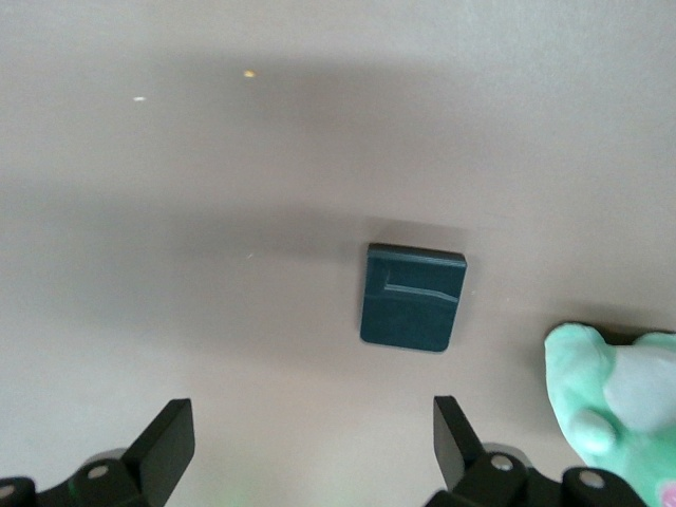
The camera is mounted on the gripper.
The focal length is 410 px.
### From the camera, how far is the green plush toy at pixel (619, 411)? Report lengths in m. Round it. Return JSON.
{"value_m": 0.24}

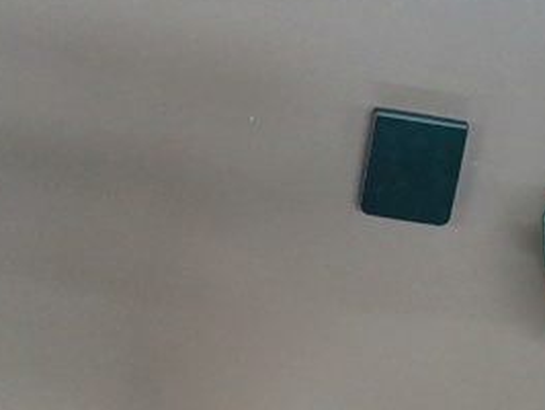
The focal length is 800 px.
### From the camera, how far is point (408, 234)? Report lengths in m. Round it. Return JSON.
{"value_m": 0.64}

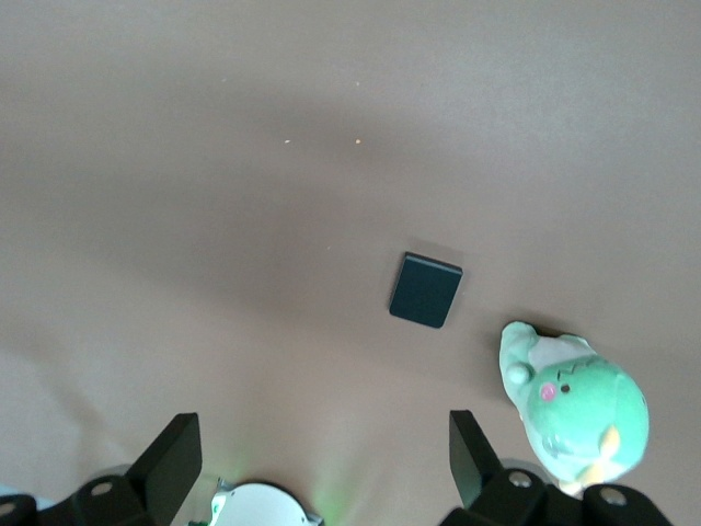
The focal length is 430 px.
### From the camera, how far is the green plush toy at pixel (574, 406)? Report lengths in m. Round it. Return JSON.
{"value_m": 0.37}

